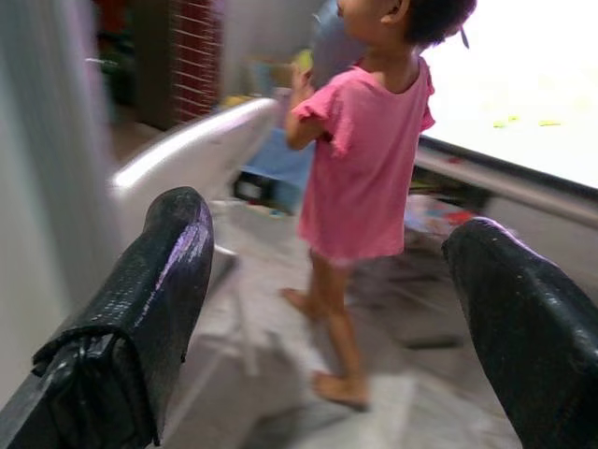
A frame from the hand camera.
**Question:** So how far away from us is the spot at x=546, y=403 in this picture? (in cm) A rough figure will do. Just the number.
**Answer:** 6

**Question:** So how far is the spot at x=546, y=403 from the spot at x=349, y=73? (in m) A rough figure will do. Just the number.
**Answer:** 0.77

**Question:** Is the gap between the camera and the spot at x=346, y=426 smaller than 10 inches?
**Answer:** no

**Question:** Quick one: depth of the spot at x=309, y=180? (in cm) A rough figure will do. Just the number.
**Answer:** 90

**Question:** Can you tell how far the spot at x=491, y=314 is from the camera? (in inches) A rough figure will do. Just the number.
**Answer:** 3

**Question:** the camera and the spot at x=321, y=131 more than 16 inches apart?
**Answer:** yes

